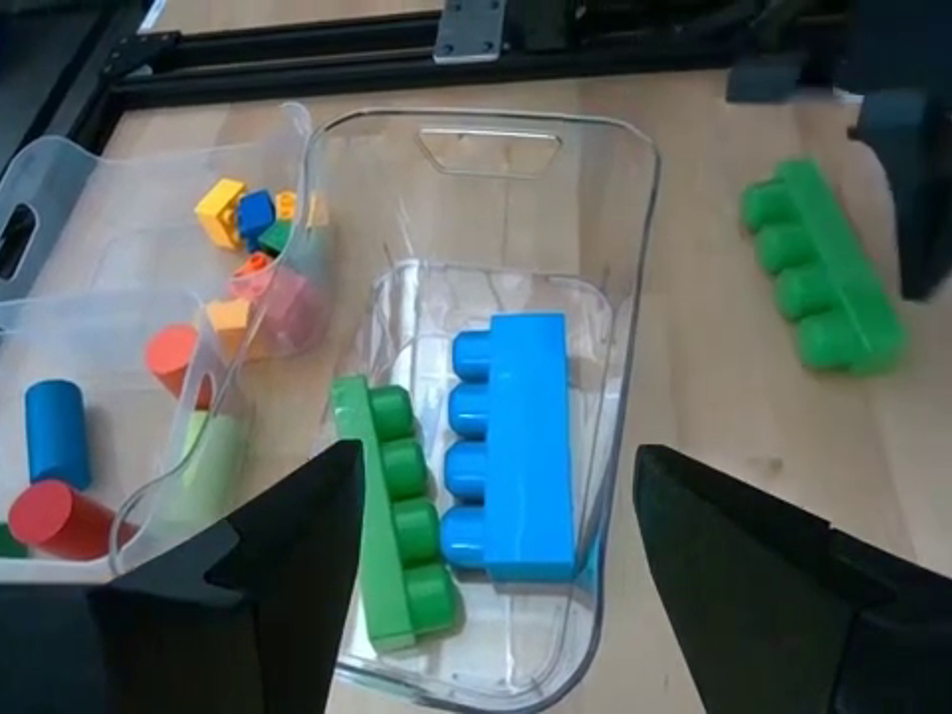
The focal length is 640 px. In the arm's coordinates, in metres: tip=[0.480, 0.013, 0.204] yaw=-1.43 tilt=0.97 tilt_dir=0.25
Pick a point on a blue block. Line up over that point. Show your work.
Blue block: pixel (506, 469)
Where the gripper would land: (531, 680)
Gap right in the picture ≈ -0.003 m
Gap up in the picture ≈ 0.081 m
Picture right, in the arm's axes = (cos(yaw), sin(yaw)) = (cos(-1.43), sin(-1.43)) = (0.140, -0.990)
Picture up, in the arm's axes = (-sin(yaw), cos(yaw)) = (0.990, 0.140)
Move = gap right * picture right + gap up * picture up = -0.003 * (0.140, -0.990) + 0.081 * (0.990, 0.140) = (0.080, 0.014) m
Goal = tip + move = (0.480, 0.013) + (0.080, 0.014) = (0.560, 0.027) m
Length of the move = sqrt(0.080^2 + 0.014^2) = 0.081 m
Lined up to begin with (within 0.02 m)? 0.081 >= 0.02, so no
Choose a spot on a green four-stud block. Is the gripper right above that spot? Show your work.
Green four-stud block: pixel (828, 288)
Where the gripper would land: (531, 680)
Gap right in the picture ≈ 0.166 m
Gap up in the picture ≈ 0.169 m
Picture right, in the arm's axes = (cos(yaw), sin(yaw)) = (cos(-1.43), sin(-1.43)) = (0.140, -0.990)
Picture up, in the arm's axes = (-sin(yaw), cos(yaw)) = (0.990, 0.140)
Move = gap right * picture right + gap up * picture up = 0.166 * (0.140, -0.990) + 0.169 * (0.990, 0.140) = (0.191, -0.141) m
Goal = tip + move = (0.480, 0.013) + (0.191, -0.141) = (0.671, -0.128) m
Length of the move = sqrt(0.191^2 + (-0.141)^2) = 0.237 m
Lined up (within 0.02 m)? 0.237 >= 0.02, so no
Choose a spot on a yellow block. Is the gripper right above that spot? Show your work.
Yellow block: pixel (215, 209)
Where the gripper would land: (531, 680)
Gap right in the picture ≈ -0.174 m
Gap up in the picture ≈ 0.273 m
Picture right, in the arm's axes = (cos(yaw), sin(yaw)) = (cos(-1.43), sin(-1.43)) = (0.140, -0.990)
Picture up, in the arm's axes = (-sin(yaw), cos(yaw)) = (0.990, 0.140)
Move = gap right * picture right + gap up * picture up = -0.174 * (0.140, -0.990) + 0.273 * (0.990, 0.140) = (0.246, 0.210) m
Goal = tip + move = (0.480, 0.013) + (0.246, 0.210) = (0.726, 0.223) m
Length of the move = sqrt(0.246^2 + 0.210^2) = 0.323 m
Lined up (within 0.02 m)? 0.323 >= 0.02, so no
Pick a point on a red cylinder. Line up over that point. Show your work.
Red cylinder: pixel (60, 524)
Where the gripper would land: (531, 680)
Gap right in the picture ≈ -0.199 m
Gap up in the picture ≈ 0.057 m
Picture right, in the arm's axes = (cos(yaw), sin(yaw)) = (cos(-1.43), sin(-1.43)) = (0.140, -0.990)
Picture up, in the arm's axes = (-sin(yaw), cos(yaw)) = (0.990, 0.140)
Move = gap right * picture right + gap up * picture up = -0.199 * (0.140, -0.990) + 0.057 * (0.990, 0.140) = (0.029, 0.205) m
Goal = tip + move = (0.480, 0.013) + (0.029, 0.205) = (0.509, 0.218) m
Length of the move = sqrt(0.029^2 + 0.205^2) = 0.207 m
Lined up to begin with (within 0.02 m)? 0.207 >= 0.02, so no
